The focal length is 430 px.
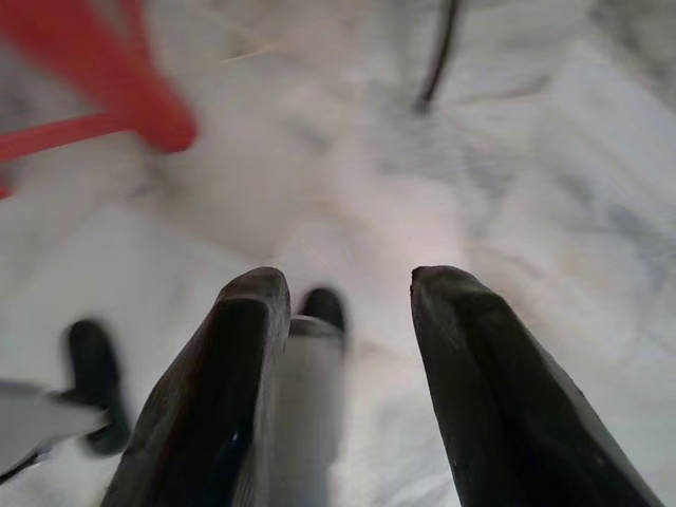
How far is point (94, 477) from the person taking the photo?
0.58 m

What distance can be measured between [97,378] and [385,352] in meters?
0.39

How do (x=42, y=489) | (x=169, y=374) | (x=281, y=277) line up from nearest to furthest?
(x=169, y=374) < (x=281, y=277) < (x=42, y=489)

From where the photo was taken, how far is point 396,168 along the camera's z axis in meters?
0.61

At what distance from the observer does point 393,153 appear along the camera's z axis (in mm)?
607

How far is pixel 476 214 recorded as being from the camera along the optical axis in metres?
0.61

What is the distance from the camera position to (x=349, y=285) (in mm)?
601

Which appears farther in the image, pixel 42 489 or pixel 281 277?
pixel 42 489

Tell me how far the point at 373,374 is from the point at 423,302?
529mm

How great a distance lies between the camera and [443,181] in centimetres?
60.6

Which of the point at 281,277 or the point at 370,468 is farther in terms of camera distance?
the point at 370,468

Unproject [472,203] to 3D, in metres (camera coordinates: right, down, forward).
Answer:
(0.193, -0.067, 0.607)

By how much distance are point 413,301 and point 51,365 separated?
25.92 inches

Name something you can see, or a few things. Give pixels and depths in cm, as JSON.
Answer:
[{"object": "board leg", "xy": [439, 53], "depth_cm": 53.1}]

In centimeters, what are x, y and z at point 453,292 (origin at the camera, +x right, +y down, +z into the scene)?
(2.1, 0.8, 7.8)

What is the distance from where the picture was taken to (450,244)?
0.60 meters

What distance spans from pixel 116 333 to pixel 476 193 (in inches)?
21.48

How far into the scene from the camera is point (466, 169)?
609 mm
